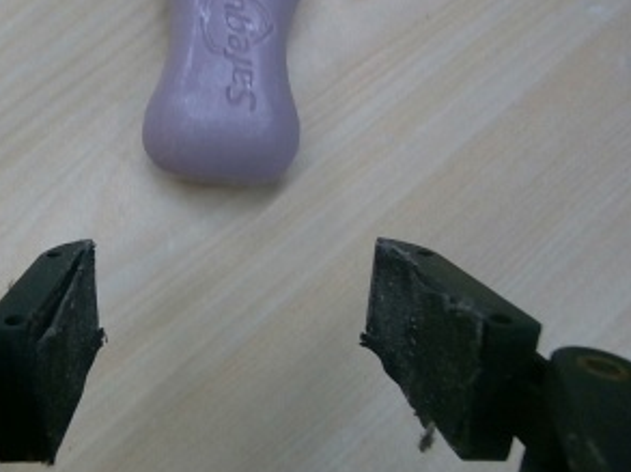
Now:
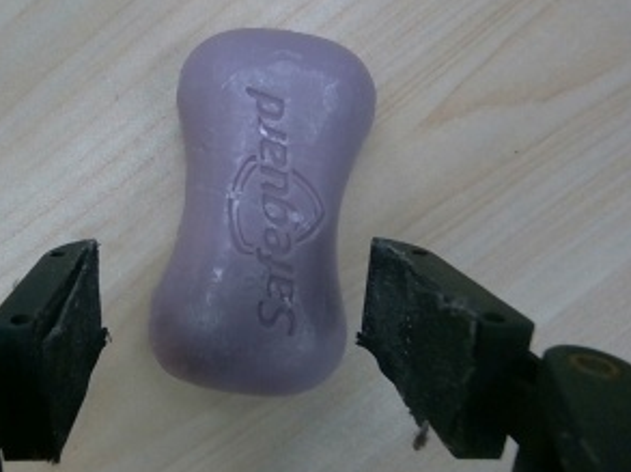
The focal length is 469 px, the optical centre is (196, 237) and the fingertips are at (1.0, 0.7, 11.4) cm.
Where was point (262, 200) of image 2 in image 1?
[226, 16]
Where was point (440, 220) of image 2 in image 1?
[373, 67]
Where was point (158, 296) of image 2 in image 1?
[149, 102]
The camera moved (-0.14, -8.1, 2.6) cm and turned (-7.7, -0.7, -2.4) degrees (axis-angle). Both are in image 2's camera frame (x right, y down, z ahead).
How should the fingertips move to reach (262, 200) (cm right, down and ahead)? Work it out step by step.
Same point in image 1: (226, 16)
Lens distortion: small
Without the rotation = (226, 16) rotated by (7.7, 0.7, 2.4) degrees = (246, -65)
Parallax in y = -65 - 200 = -265 px
Pixels from centre = -65 - 237 = -302 px
Depth = (focal length · move down - pixels from centre · move ahead) / parallax = (469 · (-8.1) - (-302) · 2.6) / (-265) = (-3798.9 - (-785.2)) / (-265) = -3013.7 / (-265) = 11.4 cm
Right of the camera = (x - centre x) · depth / focal length = (262 - 196) · 11.4 / 469 = 1.6 cm
Down from the camera = (y - centre y) · depth / focal length = (200 - 237) · 11.4 / 469 = -0.9 cm
From the fingertips = (right, down, depth) - fingertips = (1.6, -0.9, 11.4) - (1.0, 0.7, 11.4) = (0.6, -1.6, 0.0) cm
Between the fingers? maybe
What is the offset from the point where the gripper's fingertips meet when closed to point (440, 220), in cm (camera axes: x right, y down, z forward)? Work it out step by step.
Same point in image 1: (373, 67)
Lens distortion: small
Without the rotation = (373, 67) rotated by (7.7, 0.7, 2.4) degrees = (399, -1)
Parallax in y = -1 - 220 = -221 px
Pixels from centre = -1 - 237 = -238 px
Depth = (focal length · move down - pixels from centre · move ahead) / parallax = (469 · (-8.1) - (-238) · 2.6) / (-221) = (-3798.9 - (-618.8)) / (-221) = -3180.1 / (-221) = 14.4 cm
Right of the camera = (x - centre x) · depth / focal length = (440 - 196) · 14.4 / 469 = 7.5 cm
Down from the camera = (y - centre y) · depth / focal length = (220 - 237) · 14.4 / 469 = -0.5 cm
From the fingertips = (right, down, depth) - fingertips = (7.5, -0.5, 14.4) - (1.0, 0.7, 11.4) = (6.5, -1.2, 3.0) cm
Between the fingers? no
